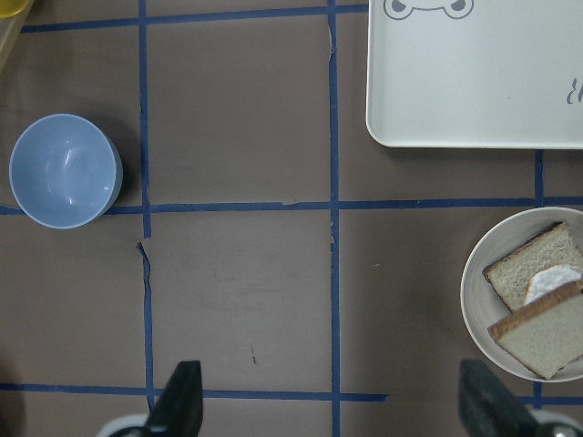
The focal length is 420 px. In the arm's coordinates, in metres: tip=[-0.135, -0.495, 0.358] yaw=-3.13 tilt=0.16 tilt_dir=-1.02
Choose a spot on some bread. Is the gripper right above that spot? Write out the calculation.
Bread: pixel (541, 334)
Going straight down, the gripper lands at: (331, 272)
Error right in the picture ≈ 0.239 m
Error up in the picture ≈ -0.072 m
Picture right, in the arm's axes = (cos(yaw), sin(yaw)) = (cos(-3.13), sin(-3.13)) = (-1.000, -0.012)
Picture up, in the arm's axes = (-sin(yaw), cos(yaw)) = (0.012, -1.000)
Move = error right * picture right + error up * picture up = 0.239 * (-1.000, -0.012) + (-0.072) * (0.012, -1.000) = (-0.240, 0.069) m
Goal = tip + move = (-0.135, -0.495) + (-0.240, 0.069) = (-0.375, -0.426) m
Length of the move = sqrt((-0.240)^2 + 0.069^2) = 0.250 m
Lined up (within 0.02 m)? 0.250 >= 0.02, so no
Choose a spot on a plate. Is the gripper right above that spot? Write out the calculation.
Plate: pixel (483, 307)
Going straight down, the gripper lands at: (331, 272)
Error right in the picture ≈ 0.180 m
Error up in the picture ≈ -0.042 m
Picture right, in the arm's axes = (cos(yaw), sin(yaw)) = (cos(-3.13), sin(-3.13)) = (-1.000, -0.012)
Picture up, in the arm's axes = (-sin(yaw), cos(yaw)) = (0.012, -1.000)
Move = error right * picture right + error up * picture up = 0.180 * (-1.000, -0.012) + (-0.042) * (0.012, -1.000) = (-0.181, 0.040) m
Goal = tip + move = (-0.135, -0.495) + (-0.181, 0.040) = (-0.316, -0.455) m
Length of the move = sqrt((-0.181)^2 + 0.040^2) = 0.185 m
Lined up (within 0.02 m)? 0.185 >= 0.02, so no
